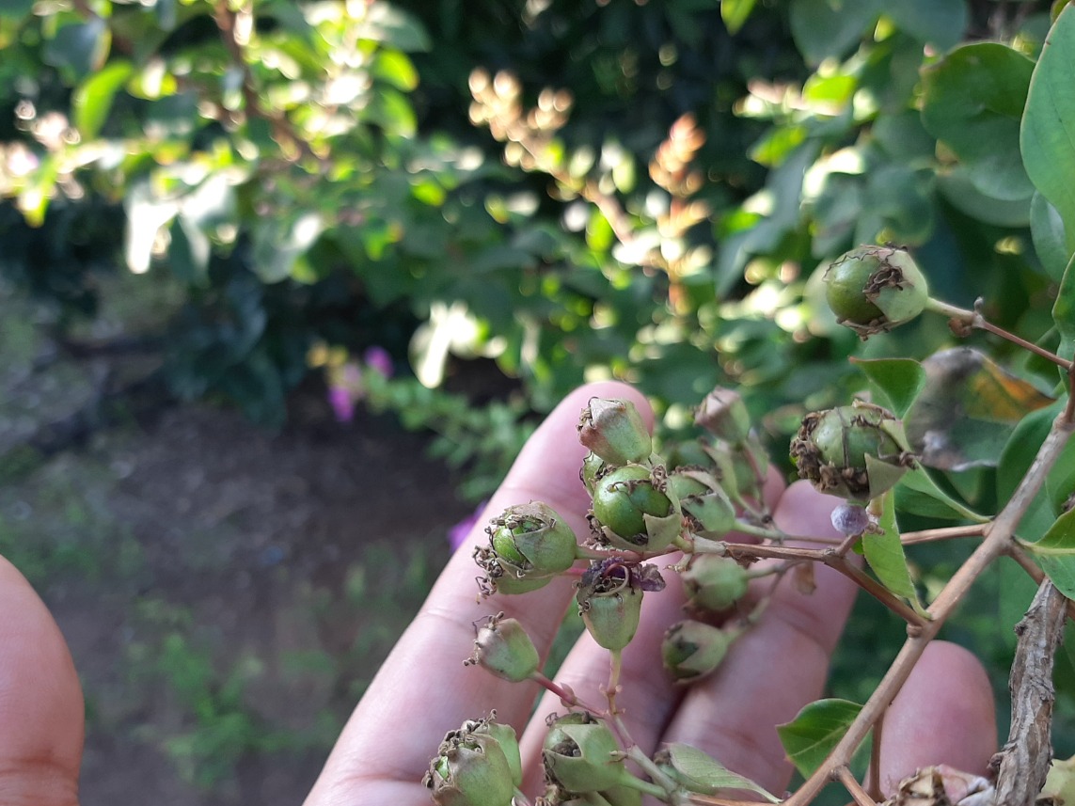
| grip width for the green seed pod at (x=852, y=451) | 1.1 centimetres. |
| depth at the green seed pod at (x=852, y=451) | 13.2 centimetres. |
